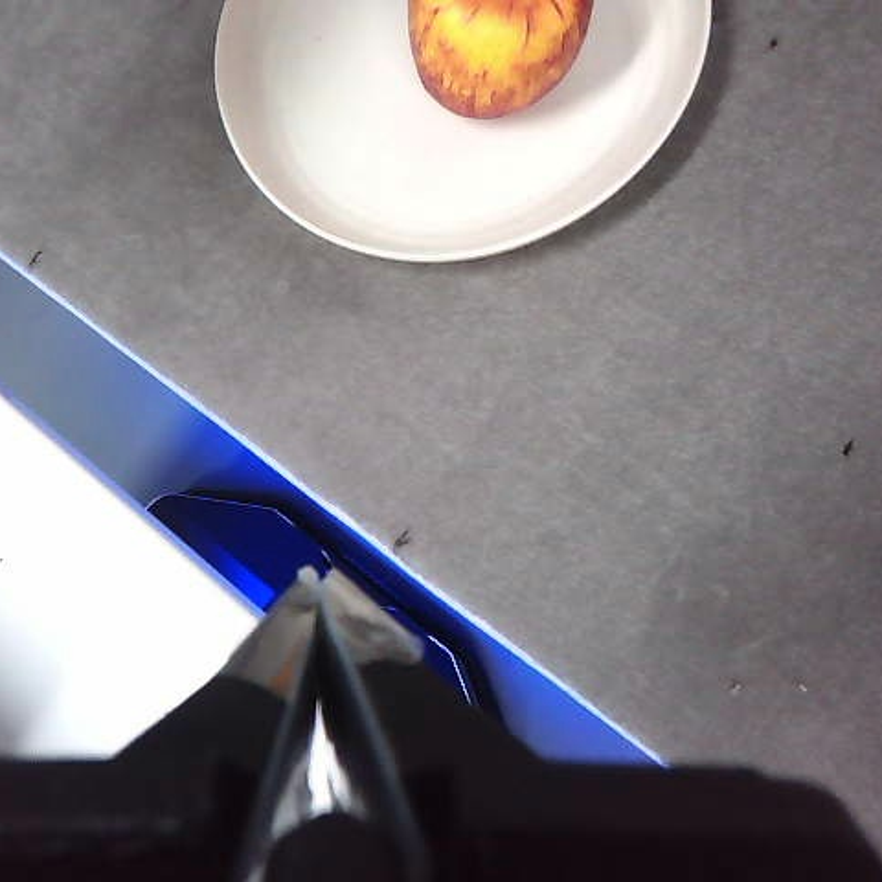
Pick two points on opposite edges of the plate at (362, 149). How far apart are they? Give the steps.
Physical span ≈ 17.9 cm
Edge pixels: (226, 131), (669, 131)
Span in pixels = 669 − 226 = 443 px
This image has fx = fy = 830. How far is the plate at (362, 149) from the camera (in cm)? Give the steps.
Depth = focal length × physical span / span in pixels = 830 × 17.9 / 443 = 33.5 cm
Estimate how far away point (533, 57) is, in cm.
29.9
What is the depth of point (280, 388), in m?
0.35
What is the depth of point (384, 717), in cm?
8.8
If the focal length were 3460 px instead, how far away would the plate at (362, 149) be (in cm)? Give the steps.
Depth = focal length × physical span / span in pixels = 3460 × 17.9 / 443 = 139.8 cm
